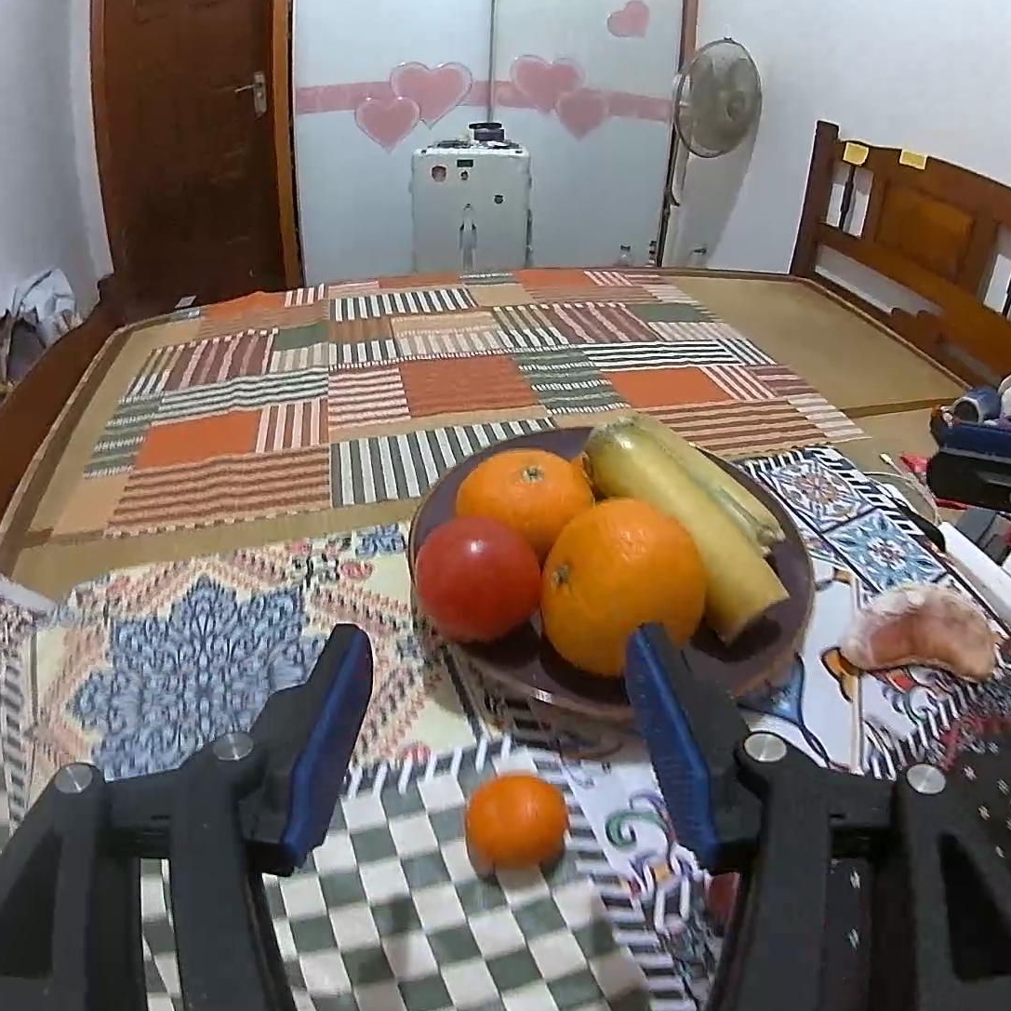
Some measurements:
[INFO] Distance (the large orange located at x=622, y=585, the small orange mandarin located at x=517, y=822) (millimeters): 86
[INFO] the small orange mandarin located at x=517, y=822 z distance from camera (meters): 0.158
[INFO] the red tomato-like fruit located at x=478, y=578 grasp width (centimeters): 4.7
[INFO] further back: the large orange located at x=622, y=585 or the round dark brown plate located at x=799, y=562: round dark brown plate
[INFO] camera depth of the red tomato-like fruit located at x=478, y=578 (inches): 8.0
